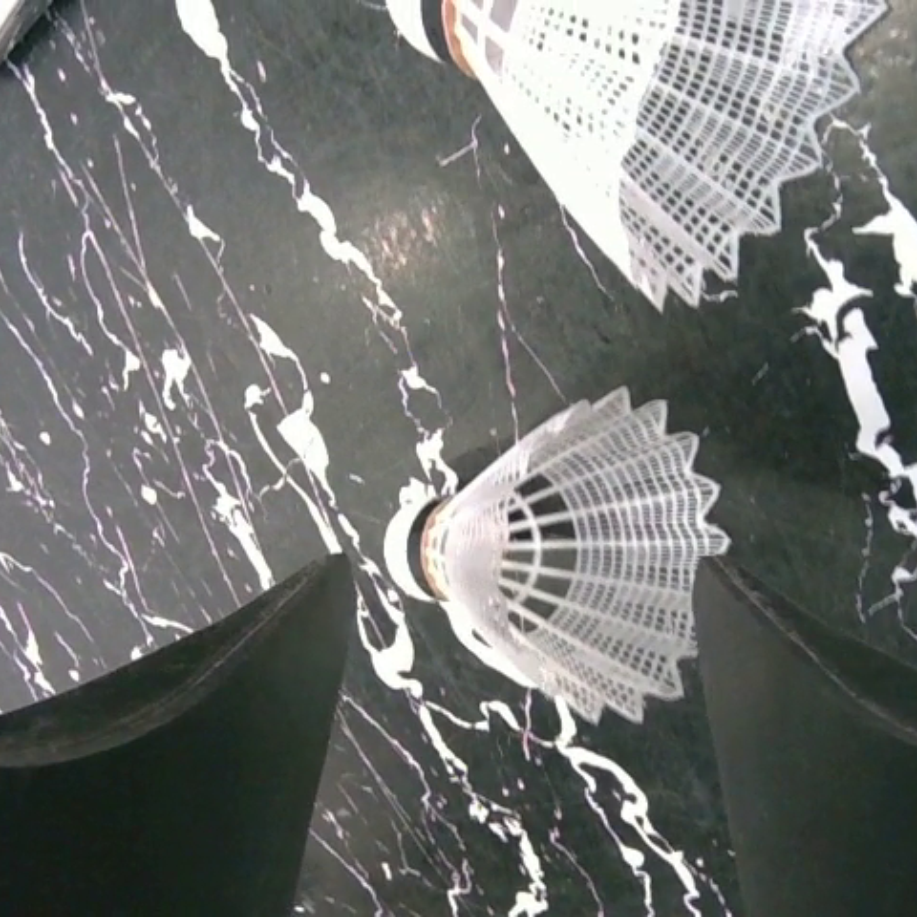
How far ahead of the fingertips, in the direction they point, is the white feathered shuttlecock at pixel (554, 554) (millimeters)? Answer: approximately 29 mm
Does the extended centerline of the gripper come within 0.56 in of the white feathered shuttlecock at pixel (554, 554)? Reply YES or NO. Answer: NO
